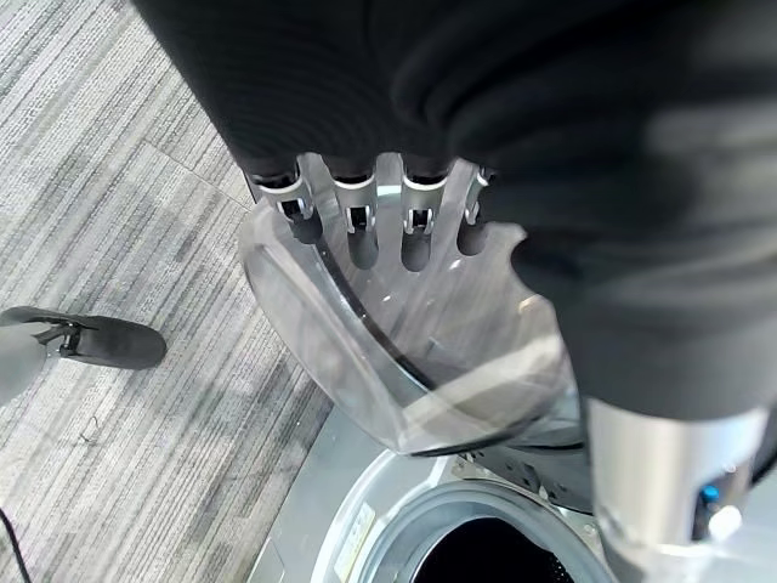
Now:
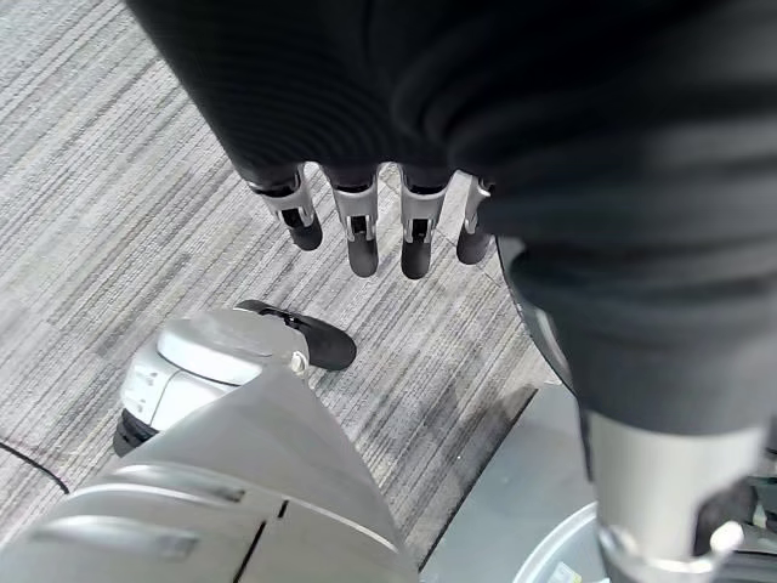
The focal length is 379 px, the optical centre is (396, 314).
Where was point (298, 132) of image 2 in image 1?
on the gripper
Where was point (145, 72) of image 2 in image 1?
out of view
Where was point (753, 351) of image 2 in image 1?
on the gripper
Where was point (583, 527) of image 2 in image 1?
[383, 471]
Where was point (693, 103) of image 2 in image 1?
on the gripper
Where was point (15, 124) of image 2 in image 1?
out of view
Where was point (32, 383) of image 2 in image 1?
out of view
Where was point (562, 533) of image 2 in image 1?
[369, 478]
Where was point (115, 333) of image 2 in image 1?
out of view
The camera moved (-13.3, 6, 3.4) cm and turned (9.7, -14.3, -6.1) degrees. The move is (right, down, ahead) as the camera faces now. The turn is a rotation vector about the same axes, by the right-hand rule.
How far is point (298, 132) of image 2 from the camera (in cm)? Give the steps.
Match in image 1: it moves with the camera, so can't triangulate
Estimated depth ≈ 7.9 cm
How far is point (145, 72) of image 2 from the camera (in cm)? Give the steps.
Match in image 1: out of view, so can't triangulate
Estimated depth ≈ 56.1 cm
